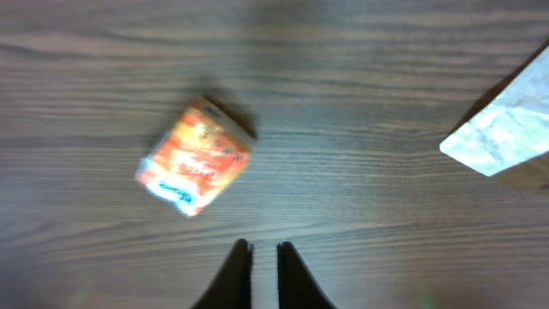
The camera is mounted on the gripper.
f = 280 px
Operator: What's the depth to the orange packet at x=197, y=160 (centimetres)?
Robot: 18.0
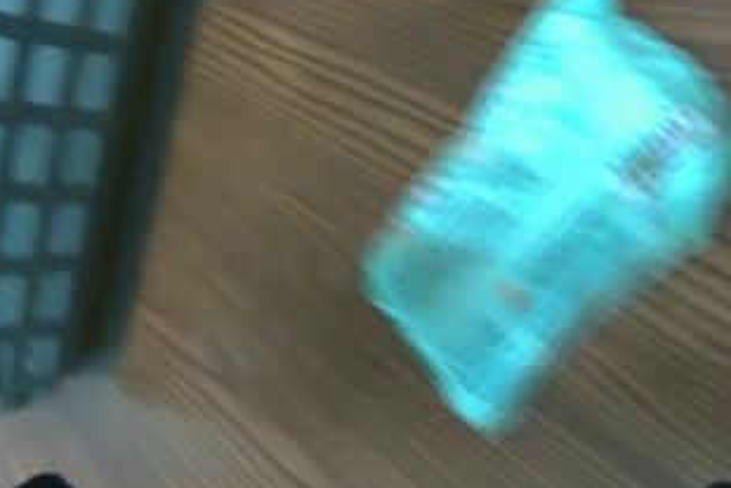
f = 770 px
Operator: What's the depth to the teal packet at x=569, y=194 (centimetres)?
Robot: 22.0
